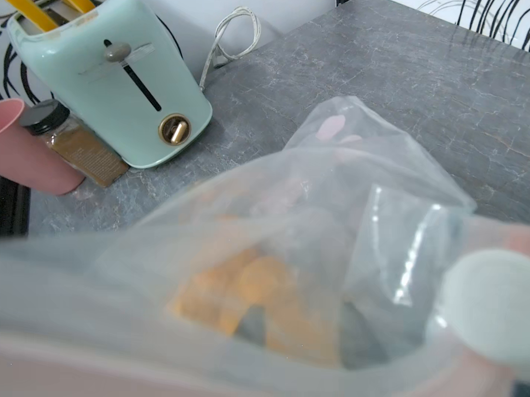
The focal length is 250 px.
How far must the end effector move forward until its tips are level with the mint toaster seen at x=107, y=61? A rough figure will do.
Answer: 19 cm
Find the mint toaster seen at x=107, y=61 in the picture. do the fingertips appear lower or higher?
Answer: lower
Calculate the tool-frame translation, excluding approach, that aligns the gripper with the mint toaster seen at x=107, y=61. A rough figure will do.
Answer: 19 cm to the left, 7 cm up
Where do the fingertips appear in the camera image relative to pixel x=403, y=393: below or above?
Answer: above
